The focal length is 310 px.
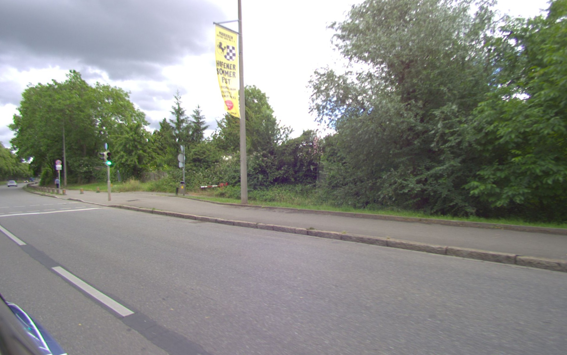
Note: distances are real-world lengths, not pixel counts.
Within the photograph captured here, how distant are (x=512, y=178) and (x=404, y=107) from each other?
351 cm

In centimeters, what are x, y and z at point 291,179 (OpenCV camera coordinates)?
(61, 16, 2494)

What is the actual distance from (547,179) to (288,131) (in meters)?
20.3

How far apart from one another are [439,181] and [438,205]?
2.95ft

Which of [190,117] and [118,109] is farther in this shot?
[118,109]

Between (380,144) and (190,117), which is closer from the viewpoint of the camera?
(380,144)

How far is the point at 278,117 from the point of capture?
2610cm

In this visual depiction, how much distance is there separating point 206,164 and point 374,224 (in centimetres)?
2254

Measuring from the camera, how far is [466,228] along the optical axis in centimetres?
741

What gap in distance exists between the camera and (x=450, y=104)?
9.69 meters

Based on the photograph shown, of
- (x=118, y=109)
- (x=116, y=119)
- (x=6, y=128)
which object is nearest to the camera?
(x=118, y=109)

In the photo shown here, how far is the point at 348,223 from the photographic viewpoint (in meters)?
8.70

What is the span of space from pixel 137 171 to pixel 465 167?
119 feet

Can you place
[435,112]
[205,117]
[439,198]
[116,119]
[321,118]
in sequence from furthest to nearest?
1. [116,119]
2. [205,117]
3. [321,118]
4. [439,198]
5. [435,112]

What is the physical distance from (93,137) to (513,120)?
166ft

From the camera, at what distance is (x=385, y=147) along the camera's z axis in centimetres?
1172

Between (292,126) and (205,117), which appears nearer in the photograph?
(292,126)

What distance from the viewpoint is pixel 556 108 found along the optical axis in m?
7.42

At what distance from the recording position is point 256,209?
12.8 m

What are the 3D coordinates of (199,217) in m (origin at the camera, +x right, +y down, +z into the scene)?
(-3.17, 1.46, 11.63)

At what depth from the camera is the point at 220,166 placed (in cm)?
2904

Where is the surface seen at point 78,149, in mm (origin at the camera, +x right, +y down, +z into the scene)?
(-31173, -4198, 46372)

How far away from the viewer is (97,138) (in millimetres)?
43133
